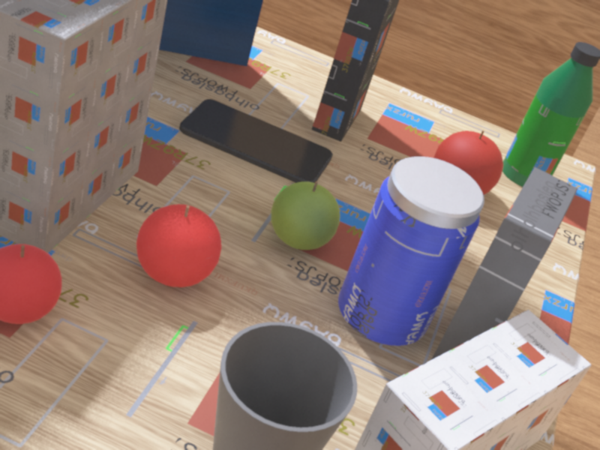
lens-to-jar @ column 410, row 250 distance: 68 centimeters
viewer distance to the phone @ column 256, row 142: 93 centimeters
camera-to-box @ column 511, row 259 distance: 67 centimeters
